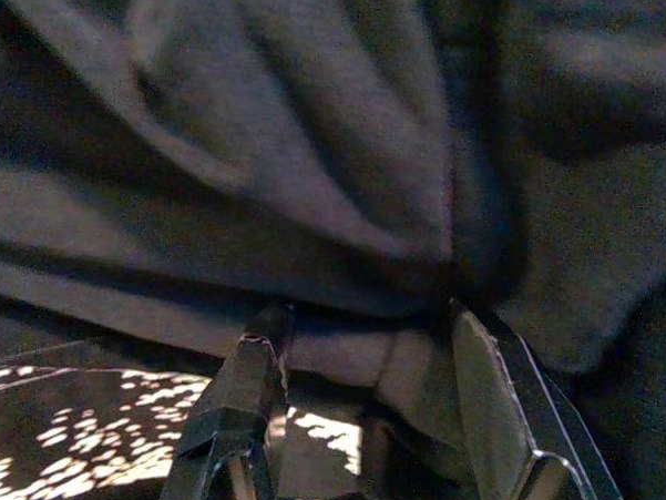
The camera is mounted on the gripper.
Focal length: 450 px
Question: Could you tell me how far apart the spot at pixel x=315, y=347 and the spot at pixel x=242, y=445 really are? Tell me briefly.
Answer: It's about 0.046 metres.

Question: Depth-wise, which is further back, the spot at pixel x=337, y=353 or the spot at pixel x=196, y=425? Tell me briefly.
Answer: Probably the spot at pixel x=337, y=353.

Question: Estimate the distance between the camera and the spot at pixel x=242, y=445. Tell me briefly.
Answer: 0.068 metres or so.

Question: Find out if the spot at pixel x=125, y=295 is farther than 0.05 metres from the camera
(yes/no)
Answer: yes

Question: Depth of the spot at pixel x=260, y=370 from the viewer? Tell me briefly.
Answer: The camera is 0.080 metres from the spot at pixel x=260, y=370.

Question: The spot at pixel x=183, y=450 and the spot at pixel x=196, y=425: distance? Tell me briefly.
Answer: About 0.004 metres apart.

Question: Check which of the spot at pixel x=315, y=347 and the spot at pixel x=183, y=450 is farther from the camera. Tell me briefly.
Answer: Farther: the spot at pixel x=315, y=347

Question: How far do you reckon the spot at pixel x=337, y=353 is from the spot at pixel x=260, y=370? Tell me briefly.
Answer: I get 0.035 metres.

